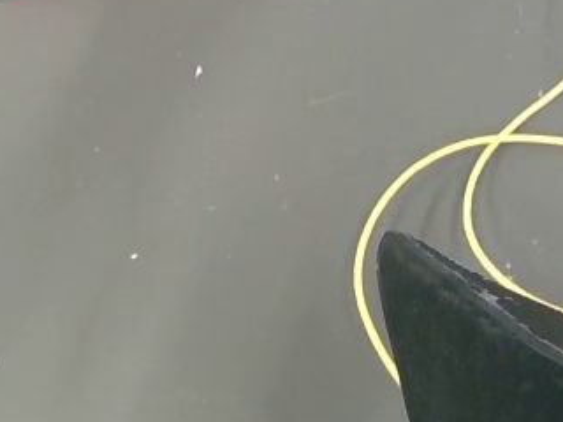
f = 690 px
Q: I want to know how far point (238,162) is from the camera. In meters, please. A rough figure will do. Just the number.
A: 0.35
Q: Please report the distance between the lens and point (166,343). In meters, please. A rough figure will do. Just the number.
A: 0.32
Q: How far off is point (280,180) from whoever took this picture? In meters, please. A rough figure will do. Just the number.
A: 0.34
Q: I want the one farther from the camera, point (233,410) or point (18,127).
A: point (18,127)
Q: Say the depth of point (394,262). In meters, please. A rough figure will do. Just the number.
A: 0.14
